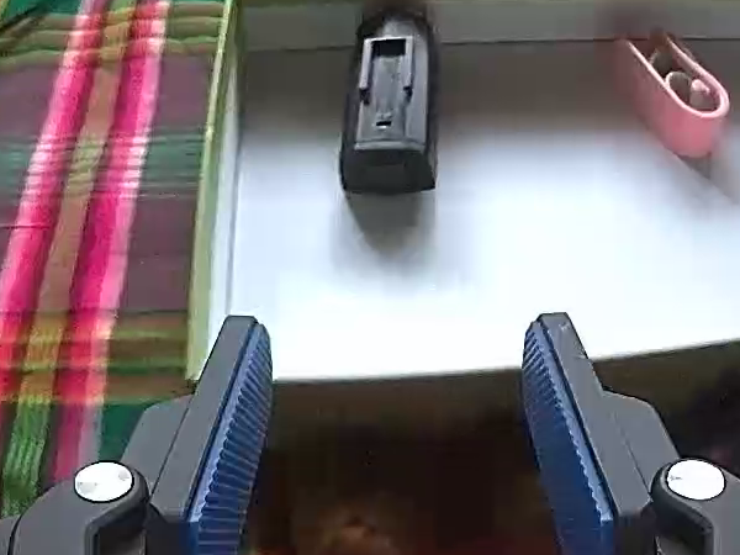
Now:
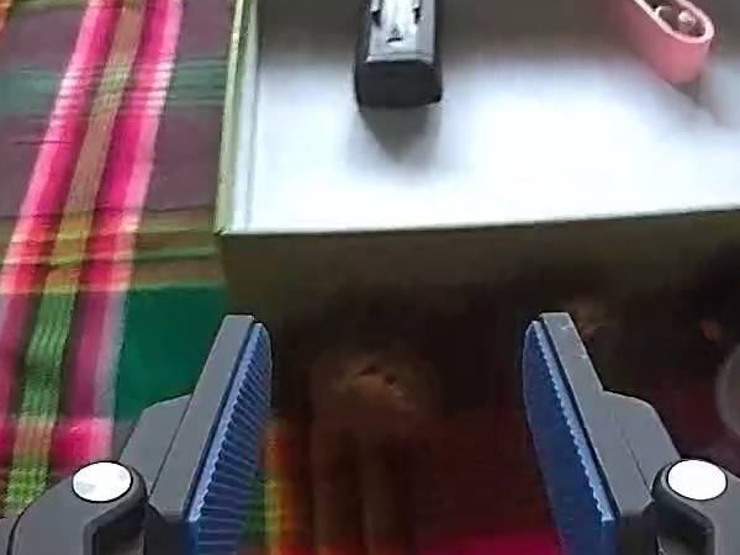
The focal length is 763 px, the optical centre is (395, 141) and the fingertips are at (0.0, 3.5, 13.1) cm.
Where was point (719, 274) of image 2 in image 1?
[723, 395]
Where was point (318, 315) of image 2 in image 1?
[303, 442]
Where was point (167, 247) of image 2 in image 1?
[142, 356]
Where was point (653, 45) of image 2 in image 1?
[662, 115]
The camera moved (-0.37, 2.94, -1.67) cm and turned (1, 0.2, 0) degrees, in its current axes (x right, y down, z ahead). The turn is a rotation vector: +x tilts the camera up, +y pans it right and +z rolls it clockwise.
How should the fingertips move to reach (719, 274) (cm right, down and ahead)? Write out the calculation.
Match in image 1: (723, 395)
Lens distortion: too large to triangulate
Depth ≈ 17.6 cm
Right of the camera ≈ 8.1 cm
Down from the camera ≈ 3.3 cm
Offset = (right, down, depth) - fingertips = (8.1, 3.3, 17.6) - (0.0, 3.5, 13.1) = (8.1, -0.2, 4.5) cm
Between the fingers? no
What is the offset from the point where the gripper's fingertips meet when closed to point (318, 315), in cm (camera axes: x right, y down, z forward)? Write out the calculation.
Match in image 1: (303, 442)
Lens distortion: too large to triangulate
Depth ≈ 17.6 cm
Right of the camera = (x - centre x) * depth / focal length = (318 - 395) * 17.6 / 763 = -1.8 cm
Down from the camera = (y - centre y) * depth / focal length = (315 - 141) * 17.6 / 763 = 4.0 cm
Offset = (right, down, depth) - fingertips = (-1.8, 4.0, 17.6) - (0.0, 3.5, 13.1) = (-1.8, 0.5, 4.5) cm
Between the fingers? no
